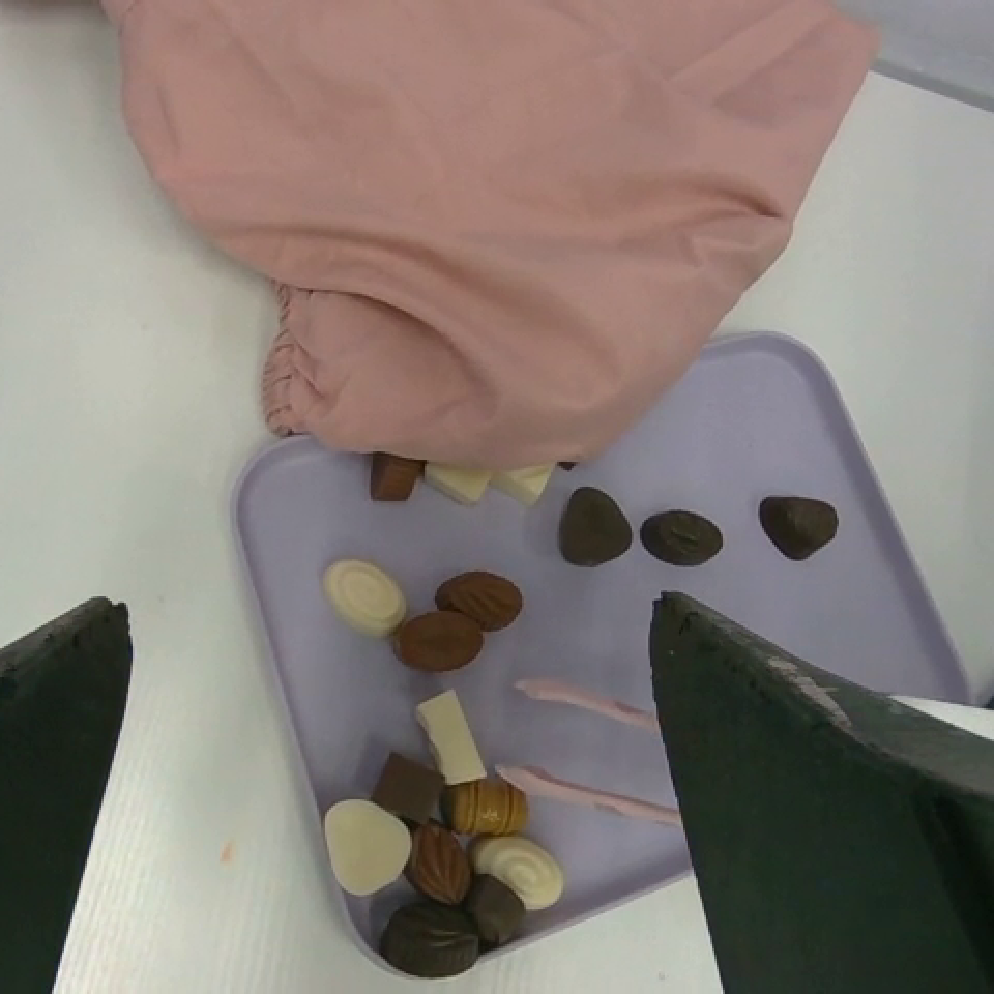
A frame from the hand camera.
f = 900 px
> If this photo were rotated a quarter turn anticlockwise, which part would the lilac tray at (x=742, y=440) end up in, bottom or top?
top
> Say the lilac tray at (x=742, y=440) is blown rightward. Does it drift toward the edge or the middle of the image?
the edge
